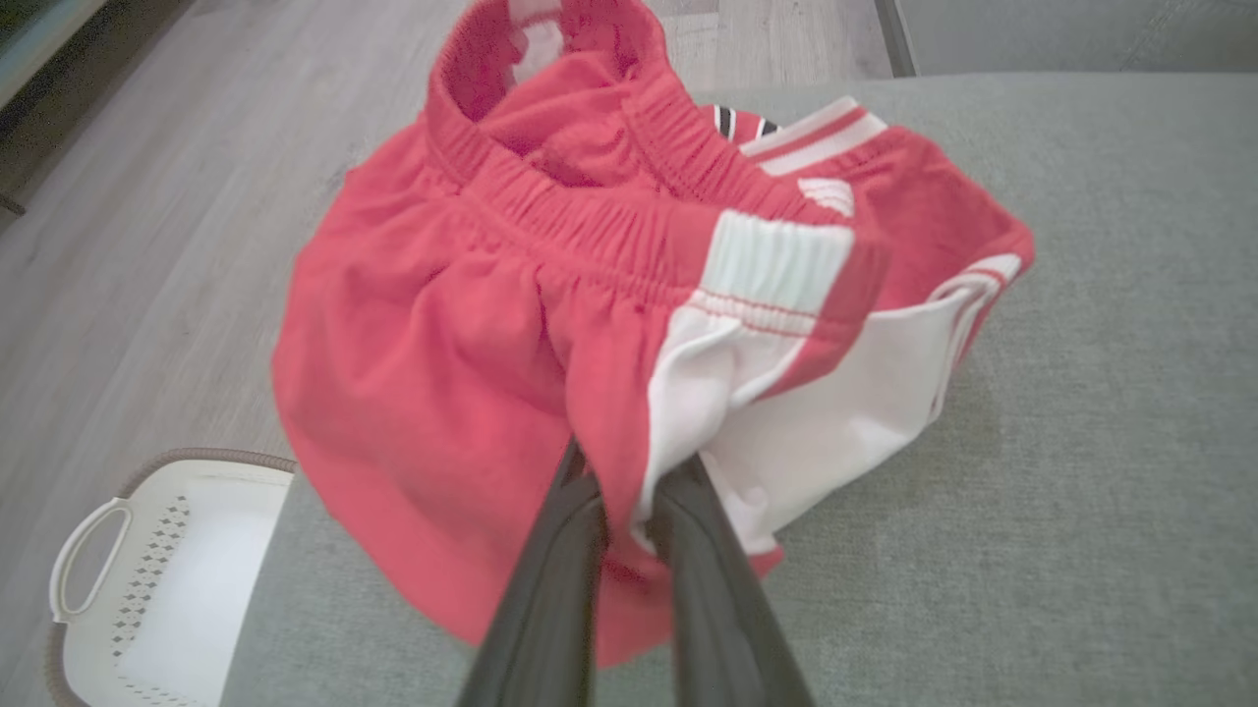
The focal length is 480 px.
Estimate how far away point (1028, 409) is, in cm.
14.7
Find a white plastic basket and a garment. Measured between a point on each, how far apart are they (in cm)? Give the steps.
White plastic basket: pixel (233, 482), depth ≈ 45.0 cm
Garment: pixel (587, 273), depth ≈ 10.5 cm
Difference across the image ≈ 39.6 cm
Depth difference = 45.0 − 10.5 = 34.5 cm
Distance = √(difference across the image² + depth difference²) = √(39.6² + 34.5²) = 52.5 cm
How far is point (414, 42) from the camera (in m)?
1.02
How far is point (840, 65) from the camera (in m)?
0.78
